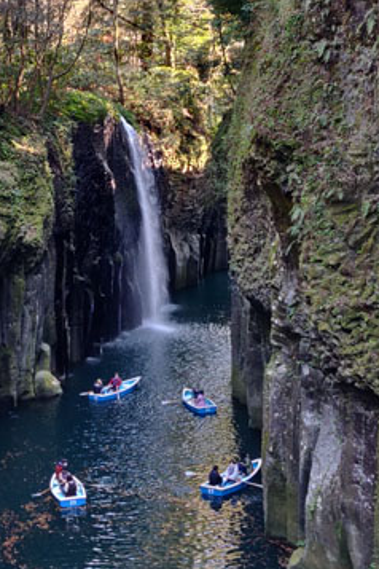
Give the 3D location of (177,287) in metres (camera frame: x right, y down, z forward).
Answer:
(-0.87, 0.21, 54.77)

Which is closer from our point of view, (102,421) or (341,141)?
(341,141)

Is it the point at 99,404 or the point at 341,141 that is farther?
the point at 99,404

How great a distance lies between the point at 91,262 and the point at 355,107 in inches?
929

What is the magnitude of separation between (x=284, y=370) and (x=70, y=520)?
6743 mm

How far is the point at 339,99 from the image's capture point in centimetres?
1585

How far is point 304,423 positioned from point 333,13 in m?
8.76

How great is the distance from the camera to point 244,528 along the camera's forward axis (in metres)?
19.5

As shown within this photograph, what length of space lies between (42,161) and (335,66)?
56.8 ft

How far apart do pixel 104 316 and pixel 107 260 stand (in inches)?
113

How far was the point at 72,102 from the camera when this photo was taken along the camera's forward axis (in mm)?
36284

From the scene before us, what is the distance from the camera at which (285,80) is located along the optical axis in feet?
57.3

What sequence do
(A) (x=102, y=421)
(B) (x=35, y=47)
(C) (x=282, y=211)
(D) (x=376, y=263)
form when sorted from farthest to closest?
(B) (x=35, y=47) > (A) (x=102, y=421) > (C) (x=282, y=211) > (D) (x=376, y=263)

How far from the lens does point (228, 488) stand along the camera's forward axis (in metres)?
21.1

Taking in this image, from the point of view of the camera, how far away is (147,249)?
46.9 metres

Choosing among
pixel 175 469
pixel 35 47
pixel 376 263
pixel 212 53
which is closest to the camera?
pixel 376 263

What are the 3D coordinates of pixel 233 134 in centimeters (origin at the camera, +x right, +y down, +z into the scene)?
(165, -566, 2876)

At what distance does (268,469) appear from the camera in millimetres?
18751

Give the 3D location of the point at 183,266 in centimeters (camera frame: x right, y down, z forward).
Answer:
(-42, -128, 5535)

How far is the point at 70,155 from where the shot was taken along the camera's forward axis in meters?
35.0

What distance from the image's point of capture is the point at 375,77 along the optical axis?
1484 cm

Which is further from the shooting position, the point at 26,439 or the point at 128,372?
the point at 128,372

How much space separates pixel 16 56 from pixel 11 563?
23.6 metres
